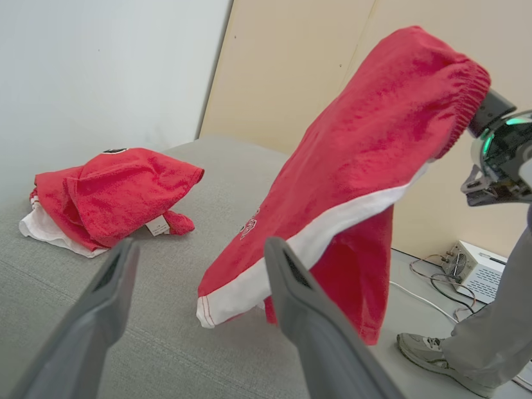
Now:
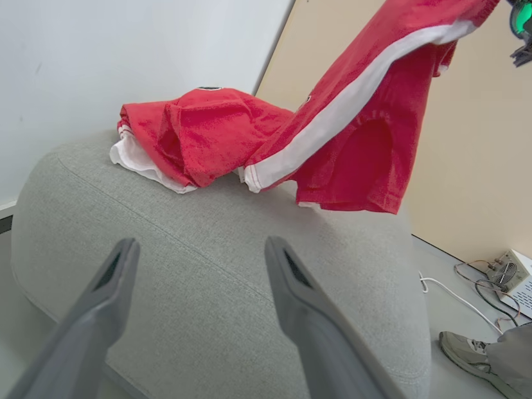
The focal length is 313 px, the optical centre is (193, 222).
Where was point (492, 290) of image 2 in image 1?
[448, 282]
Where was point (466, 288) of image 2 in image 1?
[423, 284]
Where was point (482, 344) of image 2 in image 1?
[437, 340]
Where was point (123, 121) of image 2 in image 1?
[34, 192]
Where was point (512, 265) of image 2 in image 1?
[462, 256]
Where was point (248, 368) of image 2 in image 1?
out of view
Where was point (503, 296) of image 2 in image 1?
[458, 287]
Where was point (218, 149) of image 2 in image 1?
[120, 211]
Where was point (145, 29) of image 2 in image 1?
[69, 88]
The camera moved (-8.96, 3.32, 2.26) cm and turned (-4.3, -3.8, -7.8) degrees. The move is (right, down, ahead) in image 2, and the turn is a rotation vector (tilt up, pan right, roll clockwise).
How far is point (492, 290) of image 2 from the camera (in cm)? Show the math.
Match in image 1: (448, 282)
Lens distortion: too large to triangulate
Depth by eye ≈ 121.5 cm
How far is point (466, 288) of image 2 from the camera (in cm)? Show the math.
Match in image 1: (423, 284)
Lens distortion: too large to triangulate
Depth by eye ≈ 116.8 cm
